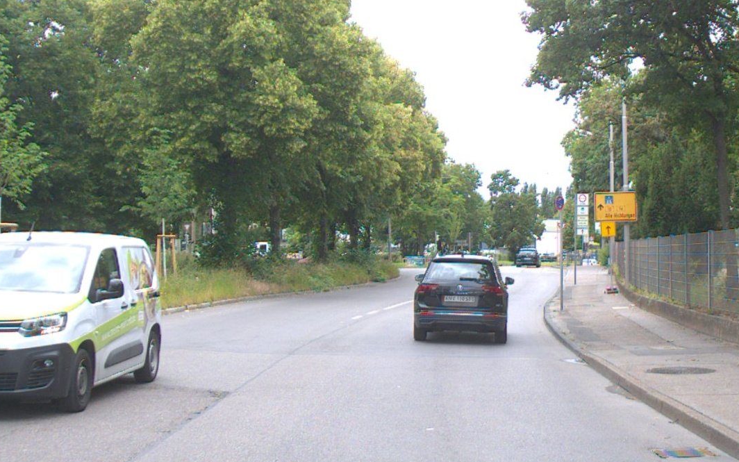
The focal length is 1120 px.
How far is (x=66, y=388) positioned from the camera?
37.4 ft

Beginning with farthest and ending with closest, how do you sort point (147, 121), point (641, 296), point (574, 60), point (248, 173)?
1. point (248, 173)
2. point (147, 121)
3. point (641, 296)
4. point (574, 60)

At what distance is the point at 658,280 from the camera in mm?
29400

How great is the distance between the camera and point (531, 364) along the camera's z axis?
1686 centimetres

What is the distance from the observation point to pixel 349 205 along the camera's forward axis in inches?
2587

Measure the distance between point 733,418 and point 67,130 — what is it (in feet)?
120

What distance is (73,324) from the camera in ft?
37.7

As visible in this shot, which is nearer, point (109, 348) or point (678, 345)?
point (109, 348)

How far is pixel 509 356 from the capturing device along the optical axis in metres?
18.2

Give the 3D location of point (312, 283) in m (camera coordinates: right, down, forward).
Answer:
(-2.40, 2.11, 48.02)

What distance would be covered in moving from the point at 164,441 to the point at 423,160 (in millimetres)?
56765

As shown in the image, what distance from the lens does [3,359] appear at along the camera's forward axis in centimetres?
1128

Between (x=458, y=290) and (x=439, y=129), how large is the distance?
53685mm

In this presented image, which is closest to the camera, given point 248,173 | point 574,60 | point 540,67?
point 574,60

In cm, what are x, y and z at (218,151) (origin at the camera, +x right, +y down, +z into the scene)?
(-527, -265, 3987)

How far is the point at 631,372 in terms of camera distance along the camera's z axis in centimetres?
1433

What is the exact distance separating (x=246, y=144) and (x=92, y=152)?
8.44 m

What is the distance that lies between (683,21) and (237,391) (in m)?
13.7

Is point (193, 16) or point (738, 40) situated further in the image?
point (193, 16)

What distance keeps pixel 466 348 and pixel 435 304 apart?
129 cm

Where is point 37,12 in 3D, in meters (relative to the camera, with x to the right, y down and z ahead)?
(-12.64, -7.96, 44.02)

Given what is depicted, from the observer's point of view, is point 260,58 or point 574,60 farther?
point 260,58

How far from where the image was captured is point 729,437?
30.5 feet
